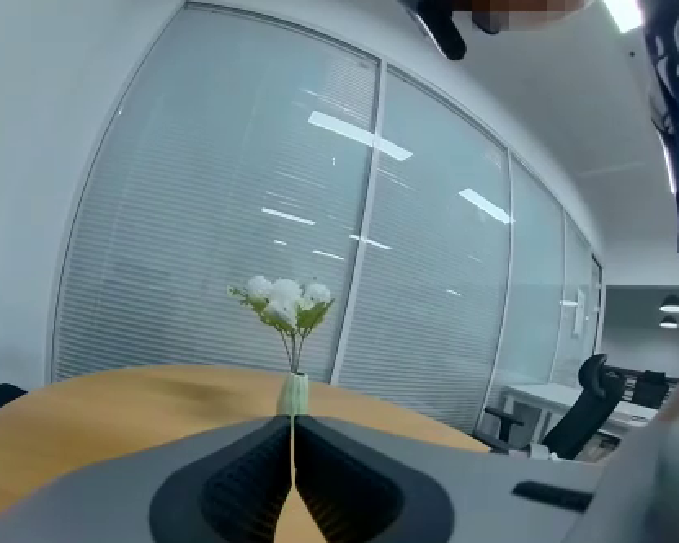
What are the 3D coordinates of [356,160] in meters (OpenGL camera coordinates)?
(0.084, 0.484, -1.059)

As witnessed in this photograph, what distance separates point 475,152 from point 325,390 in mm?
1602

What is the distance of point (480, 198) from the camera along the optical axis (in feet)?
4.625

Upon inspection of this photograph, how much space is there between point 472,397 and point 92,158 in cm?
217.5

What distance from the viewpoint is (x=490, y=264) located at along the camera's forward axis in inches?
55.39

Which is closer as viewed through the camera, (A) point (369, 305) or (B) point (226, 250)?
(B) point (226, 250)

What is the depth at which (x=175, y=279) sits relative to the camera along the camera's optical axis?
72.5 centimetres

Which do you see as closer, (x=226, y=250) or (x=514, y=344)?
(x=226, y=250)

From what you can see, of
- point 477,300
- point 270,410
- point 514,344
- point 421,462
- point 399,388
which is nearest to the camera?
point 421,462

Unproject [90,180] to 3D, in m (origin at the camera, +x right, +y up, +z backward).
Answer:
(-0.871, 0.370, -0.602)

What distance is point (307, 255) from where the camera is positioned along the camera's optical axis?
93.6 centimetres

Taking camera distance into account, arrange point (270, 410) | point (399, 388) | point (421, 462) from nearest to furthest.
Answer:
point (421, 462)
point (270, 410)
point (399, 388)

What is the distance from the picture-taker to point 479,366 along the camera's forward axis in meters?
1.338

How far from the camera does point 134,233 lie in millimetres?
672

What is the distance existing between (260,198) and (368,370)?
827 millimetres

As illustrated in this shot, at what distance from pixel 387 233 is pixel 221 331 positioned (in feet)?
2.591

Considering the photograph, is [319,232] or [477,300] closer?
[319,232]

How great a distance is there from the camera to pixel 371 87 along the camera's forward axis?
1.143 metres

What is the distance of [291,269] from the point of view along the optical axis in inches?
35.64

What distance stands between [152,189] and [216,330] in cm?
56.2

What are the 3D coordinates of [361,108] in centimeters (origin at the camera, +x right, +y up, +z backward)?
(12.7, 77.8, -110.1)

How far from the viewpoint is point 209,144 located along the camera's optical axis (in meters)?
0.803

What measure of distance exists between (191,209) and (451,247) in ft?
3.925
